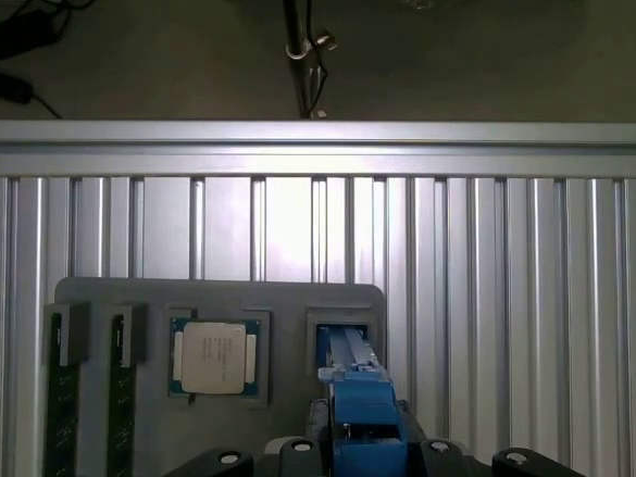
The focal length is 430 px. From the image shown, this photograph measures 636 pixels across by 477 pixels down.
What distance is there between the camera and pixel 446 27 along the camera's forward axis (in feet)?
3.705

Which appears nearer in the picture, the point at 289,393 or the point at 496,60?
the point at 289,393

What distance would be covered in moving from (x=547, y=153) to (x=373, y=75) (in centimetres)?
90.8

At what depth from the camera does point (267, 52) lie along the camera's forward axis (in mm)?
1132

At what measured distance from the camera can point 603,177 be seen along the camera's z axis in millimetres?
282

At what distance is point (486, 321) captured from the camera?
0.274 metres

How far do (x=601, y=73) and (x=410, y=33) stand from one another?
527mm

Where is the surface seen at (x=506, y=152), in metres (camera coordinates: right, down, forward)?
(0.125, -0.057, 0.282)

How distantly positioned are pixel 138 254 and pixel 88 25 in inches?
44.85

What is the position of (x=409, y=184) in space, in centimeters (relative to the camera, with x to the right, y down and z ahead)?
(6.0, -3.6, 28.0)

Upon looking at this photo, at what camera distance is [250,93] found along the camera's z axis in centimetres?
112.2

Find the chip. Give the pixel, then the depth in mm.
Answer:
[214, 358], 250 mm

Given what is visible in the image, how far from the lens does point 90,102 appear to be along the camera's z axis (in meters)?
1.120

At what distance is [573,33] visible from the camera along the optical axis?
1141 millimetres

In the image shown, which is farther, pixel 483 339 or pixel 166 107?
pixel 166 107

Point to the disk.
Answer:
(359, 399)

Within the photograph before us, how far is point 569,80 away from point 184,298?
123.3cm

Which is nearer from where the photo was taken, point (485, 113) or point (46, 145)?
point (46, 145)

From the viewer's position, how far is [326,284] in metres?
0.267

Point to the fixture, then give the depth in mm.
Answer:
[292,308], 264 mm
